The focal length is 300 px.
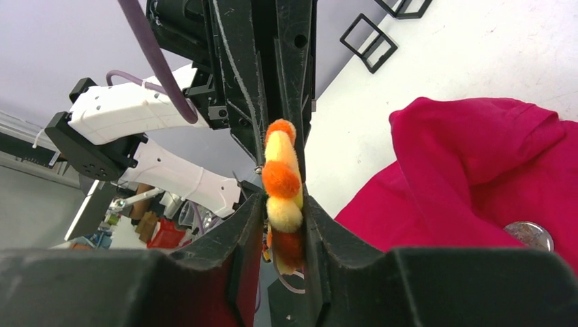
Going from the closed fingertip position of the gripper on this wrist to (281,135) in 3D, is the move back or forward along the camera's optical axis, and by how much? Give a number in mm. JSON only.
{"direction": "back", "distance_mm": 28}

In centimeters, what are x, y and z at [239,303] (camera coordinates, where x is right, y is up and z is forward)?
(-1.1, -3.1, 6.5)

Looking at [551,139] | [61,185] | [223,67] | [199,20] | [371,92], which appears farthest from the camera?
[61,185]

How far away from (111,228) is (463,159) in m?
2.956

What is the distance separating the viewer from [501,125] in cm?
29.4

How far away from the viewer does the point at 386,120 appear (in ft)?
1.714

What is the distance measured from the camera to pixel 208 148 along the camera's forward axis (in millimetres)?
848

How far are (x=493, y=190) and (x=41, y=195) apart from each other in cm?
328.7

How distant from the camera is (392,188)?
1.461 feet

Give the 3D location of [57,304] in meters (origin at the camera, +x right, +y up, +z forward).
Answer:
(-0.023, -0.014, 0.030)

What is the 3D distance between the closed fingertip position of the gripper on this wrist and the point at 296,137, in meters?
0.035

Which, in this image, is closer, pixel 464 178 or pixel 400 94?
pixel 464 178

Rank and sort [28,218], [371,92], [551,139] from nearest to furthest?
[551,139]
[371,92]
[28,218]

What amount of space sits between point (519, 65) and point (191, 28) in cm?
38.6

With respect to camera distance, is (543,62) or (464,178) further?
(543,62)

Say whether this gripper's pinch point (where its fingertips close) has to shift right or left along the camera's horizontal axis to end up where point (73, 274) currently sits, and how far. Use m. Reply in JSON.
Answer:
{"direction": "left", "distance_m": 0.020}

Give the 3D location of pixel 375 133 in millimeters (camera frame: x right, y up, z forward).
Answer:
(161, 54, 535)

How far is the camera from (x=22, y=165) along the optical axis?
2598 millimetres

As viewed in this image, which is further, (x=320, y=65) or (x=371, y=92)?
(x=320, y=65)

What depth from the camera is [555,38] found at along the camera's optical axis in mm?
341

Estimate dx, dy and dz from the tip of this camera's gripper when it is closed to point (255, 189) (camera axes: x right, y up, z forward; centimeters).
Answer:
(-5.9, -3.4, 43.2)

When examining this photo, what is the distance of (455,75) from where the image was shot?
438 mm

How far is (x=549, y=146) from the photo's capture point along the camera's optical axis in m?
0.292

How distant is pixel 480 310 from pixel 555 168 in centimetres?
35.3

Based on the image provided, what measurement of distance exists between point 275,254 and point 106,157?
394 millimetres

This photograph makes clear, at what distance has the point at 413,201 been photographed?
0.409 meters

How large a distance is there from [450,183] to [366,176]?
0.224m
